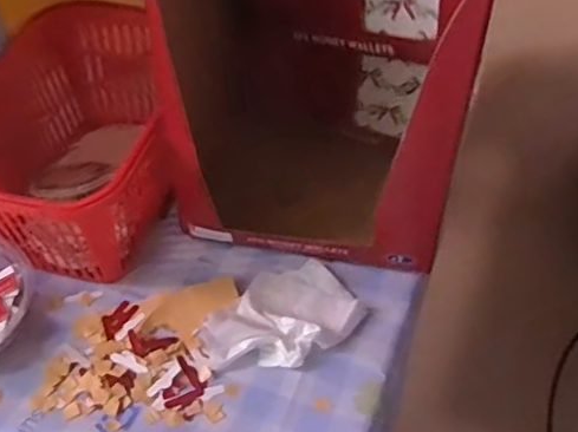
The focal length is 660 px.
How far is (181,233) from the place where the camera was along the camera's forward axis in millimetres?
536

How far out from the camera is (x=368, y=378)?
451 millimetres

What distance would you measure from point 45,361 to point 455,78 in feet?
1.08

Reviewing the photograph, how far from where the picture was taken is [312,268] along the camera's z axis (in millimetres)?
508

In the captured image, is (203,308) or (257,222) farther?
(257,222)

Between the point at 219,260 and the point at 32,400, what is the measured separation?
0.18 metres

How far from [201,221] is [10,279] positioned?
0.15 m

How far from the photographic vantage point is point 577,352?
3.206 ft

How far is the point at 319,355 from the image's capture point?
1.514 ft

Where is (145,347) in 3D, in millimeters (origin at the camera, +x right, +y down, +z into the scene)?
(-103, 96, 456)

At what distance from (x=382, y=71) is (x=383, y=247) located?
146 millimetres

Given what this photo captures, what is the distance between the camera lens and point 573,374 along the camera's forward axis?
97.5cm

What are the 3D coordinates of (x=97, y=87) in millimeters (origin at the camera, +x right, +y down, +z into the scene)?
(-177, -115, 605)

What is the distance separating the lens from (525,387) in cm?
112.0

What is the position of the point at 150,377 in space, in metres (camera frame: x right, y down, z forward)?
(-0.097, 0.114, 0.441)

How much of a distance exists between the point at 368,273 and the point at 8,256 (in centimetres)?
27.6

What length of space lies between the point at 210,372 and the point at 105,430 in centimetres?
8.1

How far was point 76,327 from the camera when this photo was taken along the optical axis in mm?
473

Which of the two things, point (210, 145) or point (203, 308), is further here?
point (210, 145)

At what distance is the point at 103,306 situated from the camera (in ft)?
1.59
